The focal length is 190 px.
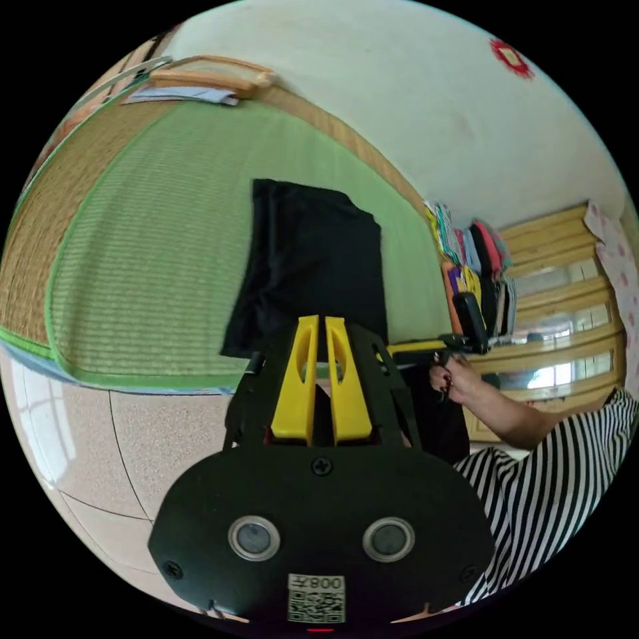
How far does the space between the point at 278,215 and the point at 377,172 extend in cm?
71.8

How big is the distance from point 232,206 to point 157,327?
243 mm

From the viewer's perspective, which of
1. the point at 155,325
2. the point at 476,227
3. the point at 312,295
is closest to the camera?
the point at 155,325

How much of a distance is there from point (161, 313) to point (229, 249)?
14.4cm

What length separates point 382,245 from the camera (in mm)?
554

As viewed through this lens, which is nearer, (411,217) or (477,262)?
(411,217)

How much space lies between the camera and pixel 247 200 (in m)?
0.297

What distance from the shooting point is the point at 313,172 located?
1.392 feet

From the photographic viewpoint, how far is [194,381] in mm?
204

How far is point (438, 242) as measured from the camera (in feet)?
3.470

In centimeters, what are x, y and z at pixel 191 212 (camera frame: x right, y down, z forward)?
(-21.6, -18.6, 22.9)

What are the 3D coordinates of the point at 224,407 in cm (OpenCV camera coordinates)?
(-46.7, 38.7, 76.9)

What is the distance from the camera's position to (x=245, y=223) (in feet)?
0.950

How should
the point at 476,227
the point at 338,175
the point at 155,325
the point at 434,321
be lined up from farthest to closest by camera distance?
the point at 476,227, the point at 434,321, the point at 338,175, the point at 155,325

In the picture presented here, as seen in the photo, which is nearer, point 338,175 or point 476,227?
point 338,175

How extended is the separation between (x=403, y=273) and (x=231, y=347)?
0.594 metres

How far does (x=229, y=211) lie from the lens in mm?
272

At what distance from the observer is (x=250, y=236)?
0.291 m

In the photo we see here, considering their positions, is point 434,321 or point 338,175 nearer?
point 338,175

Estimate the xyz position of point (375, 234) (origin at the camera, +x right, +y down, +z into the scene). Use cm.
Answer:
(15.9, -27.4, 51.8)

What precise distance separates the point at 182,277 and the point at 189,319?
0.062 m

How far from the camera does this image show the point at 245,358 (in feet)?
0.829

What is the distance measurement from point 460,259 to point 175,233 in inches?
60.77
